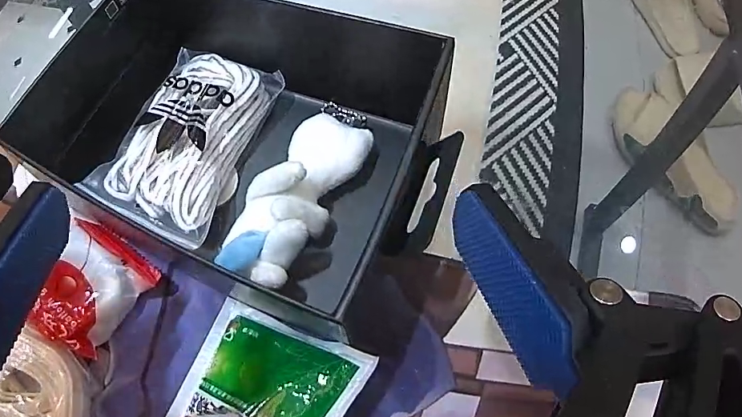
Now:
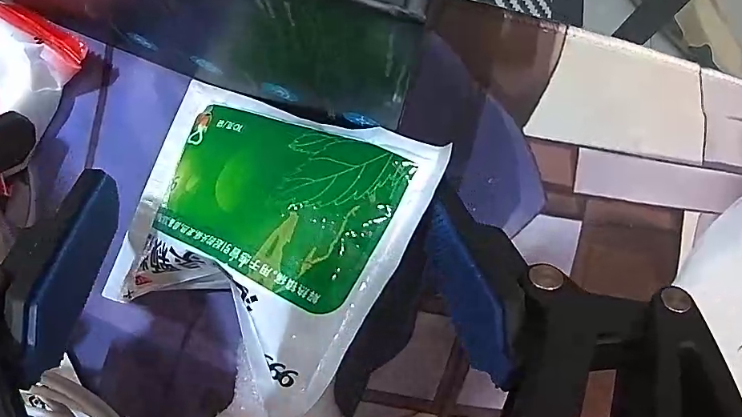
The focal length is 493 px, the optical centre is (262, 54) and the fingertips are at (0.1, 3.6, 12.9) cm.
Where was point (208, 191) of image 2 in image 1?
[234, 371]
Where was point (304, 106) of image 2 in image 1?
[296, 324]
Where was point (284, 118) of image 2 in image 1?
[284, 330]
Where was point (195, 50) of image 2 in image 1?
[230, 291]
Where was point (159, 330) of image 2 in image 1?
out of view
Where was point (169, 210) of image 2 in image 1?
[209, 379]
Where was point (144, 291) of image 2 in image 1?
out of view
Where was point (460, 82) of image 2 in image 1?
[402, 310]
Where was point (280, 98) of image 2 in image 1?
[282, 318]
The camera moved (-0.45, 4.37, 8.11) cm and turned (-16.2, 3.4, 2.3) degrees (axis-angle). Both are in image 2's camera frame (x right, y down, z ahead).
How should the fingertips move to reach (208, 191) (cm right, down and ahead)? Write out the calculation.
In image 1: (234, 371)
Lens distortion: too large to triangulate
Estimated depth ≈ 11.8 cm
Right of the camera = (x − centre x) × depth / focal length = (208 − 262) × 11.8 / 493 = -1.3 cm
Down from the camera = (y − centre y) × depth / focal length = (191 − 54) × 11.8 / 493 = 3.3 cm
From the fingertips = (right, down, depth) − fingertips = (-1.3, 3.3, 11.8) − (0.1, 3.6, 12.9) = (-1.4, -0.3, -1.1) cm
If I closed now, would that point be between the fingertips? yes
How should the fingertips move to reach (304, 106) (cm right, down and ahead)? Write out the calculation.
In image 1: (296, 324)
Lens distortion: too large to triangulate
Estimated depth ≈ 12.3 cm
Right of the camera = (x − centre x) × depth / focal length = (304 − 262) × 12.3 / 493 = 1.0 cm
Down from the camera = (y − centre y) × depth / focal length = (106 − 54) × 12.3 / 493 = 1.3 cm
From the fingertips = (right, down, depth) − fingertips = (1.0, 1.3, 12.3) − (0.1, 3.6, 12.9) = (0.9, -2.3, -0.6) cm
If I closed now, would that point be between the fingertips? no
